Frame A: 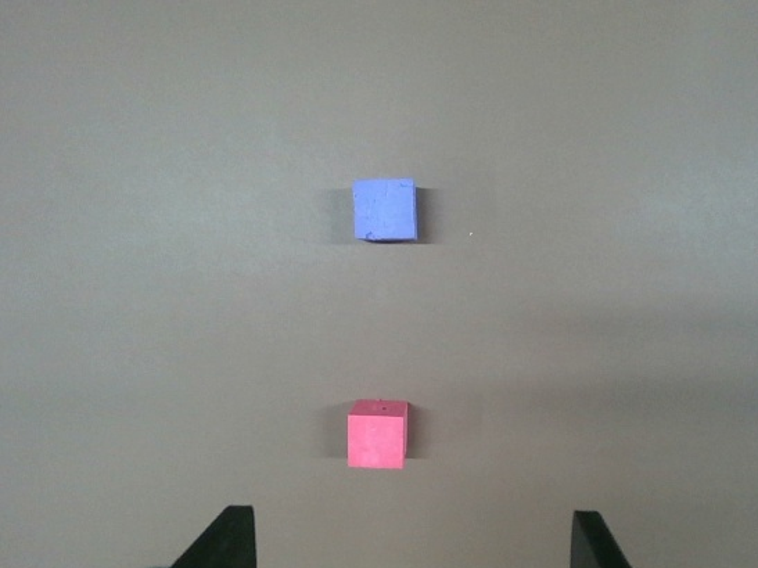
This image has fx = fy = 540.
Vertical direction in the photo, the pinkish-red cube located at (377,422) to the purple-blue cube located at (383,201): up.
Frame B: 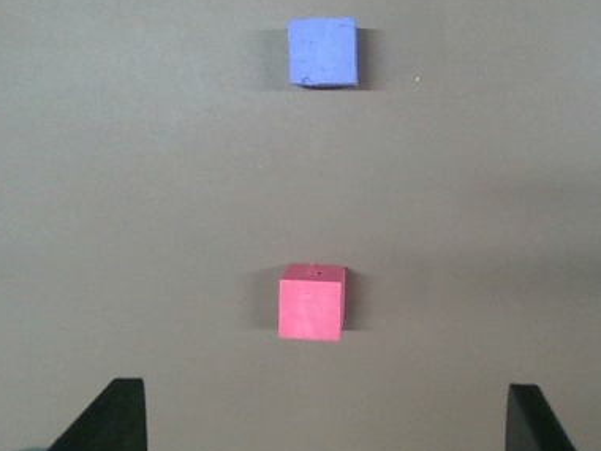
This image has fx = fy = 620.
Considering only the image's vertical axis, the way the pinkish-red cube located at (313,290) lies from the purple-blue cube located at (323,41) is down.
